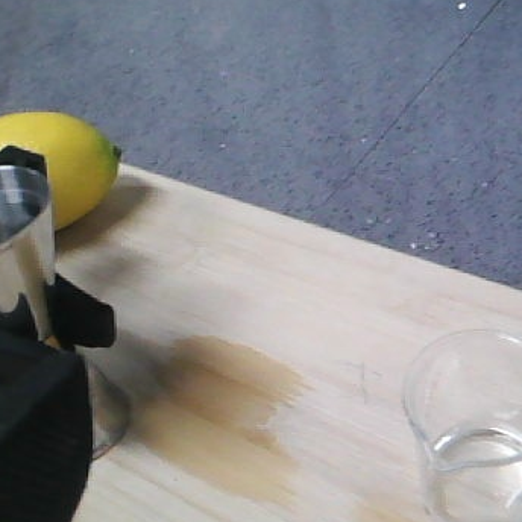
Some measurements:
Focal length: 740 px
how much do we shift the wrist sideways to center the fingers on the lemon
0.139 m to the left

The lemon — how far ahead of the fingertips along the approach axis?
~0.271 m

